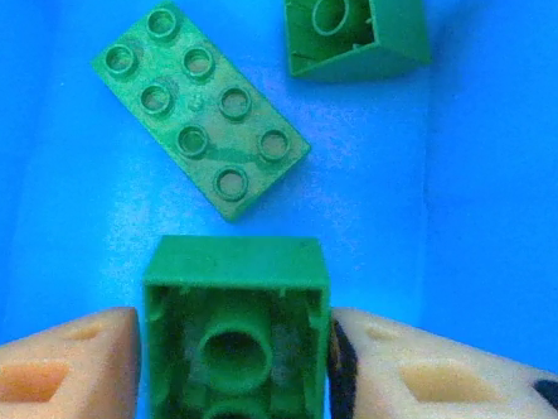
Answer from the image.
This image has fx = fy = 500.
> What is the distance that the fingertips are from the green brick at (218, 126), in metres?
~0.063 metres
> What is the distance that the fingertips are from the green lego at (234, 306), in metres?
~0.008 metres
